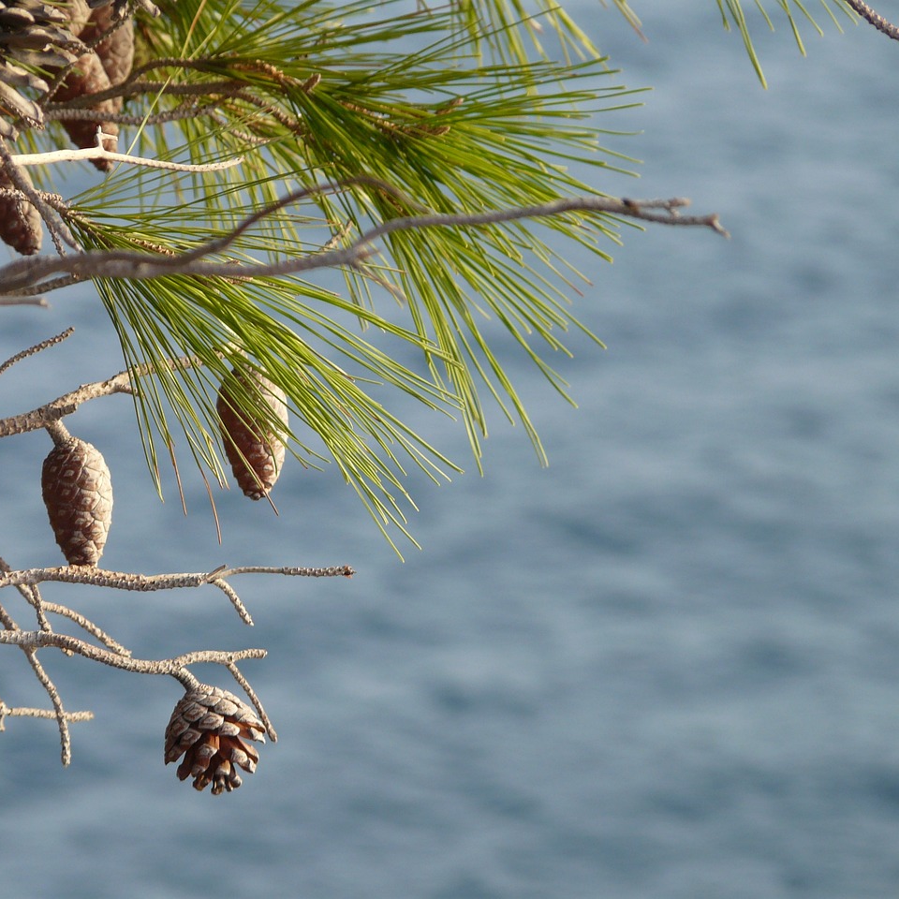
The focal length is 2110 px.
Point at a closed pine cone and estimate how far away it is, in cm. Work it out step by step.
Position in the image: (253, 431)
Edges: (246, 372), (260, 499)
Span in pixels = sqrt((260 - 246)^2 + (499 - 372)^2) = 128 px
Actual span ≈ 6.1 cm
Depth = focal length * actual span / span in pixels = 2110 * 6.1 / 128 = 100.6 cm
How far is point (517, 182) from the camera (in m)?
1.010
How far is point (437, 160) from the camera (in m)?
1.026
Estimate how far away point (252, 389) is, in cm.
99.3
